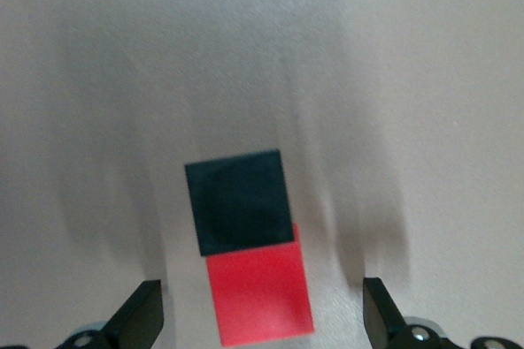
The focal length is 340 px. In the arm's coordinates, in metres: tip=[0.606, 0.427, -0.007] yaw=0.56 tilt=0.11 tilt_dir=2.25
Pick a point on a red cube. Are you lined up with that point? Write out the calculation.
Red cube: at (259, 298)
Where the gripper would land: (262, 284)
Error right in the picture ~ 0.000 m
Error up in the picture ~ 0.002 m
Picture right, in the arm's axes = (cos(yaw), sin(yaw)) = (cos(0.56), sin(0.56)) = (0.847, 0.531)
Picture up, in the arm's axes = (-sin(yaw), cos(yaw)) = (-0.531, 0.847)
Move = error right * picture right + error up * picture up = 0.000 * (0.847, 0.531) + 0.002 * (-0.531, 0.847) = (-0.001, 0.002) m
Target = tip + move = (0.606, 0.427) + (-0.001, 0.002) = (0.605, 0.429) m
Distance to move = sqrt((-0.001)**2 + 0.002**2) = 0.002 m
Lined up (within 0.02 m)? 0.002 < 0.02, so yes
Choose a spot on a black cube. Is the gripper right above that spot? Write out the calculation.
Black cube: at (240, 201)
Where the gripper would land: (262, 284)
Error right in the picture ~ -0.005 m
Error up in the picture ~ 0.045 m
Picture right, in the arm's axes = (cos(yaw), sin(yaw)) = (cos(0.56), sin(0.56)) = (0.847, 0.531)
Picture up, in the arm's axes = (-sin(yaw), cos(yaw)) = (-0.531, 0.847)
Move = error right * picture right + error up * picture up = -0.005 * (0.847, 0.531) + 0.045 * (-0.531, 0.847) = (-0.028, 0.035) m
Target = tip + move = (0.606, 0.427) + (-0.028, 0.035) = (0.578, 0.462) m
Distance to move = sqrt((-0.028)**2 + 0.035**2) = 0.045 m
Lined up (within 0.02 m)? 0.045 >= 0.02, so no
